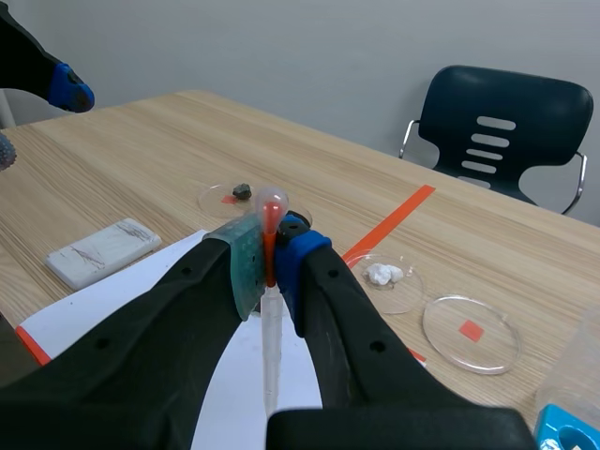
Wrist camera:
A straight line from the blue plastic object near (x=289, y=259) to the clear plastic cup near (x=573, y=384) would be 28.3 cm long.
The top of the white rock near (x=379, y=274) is 1.7 cm above the work surface.
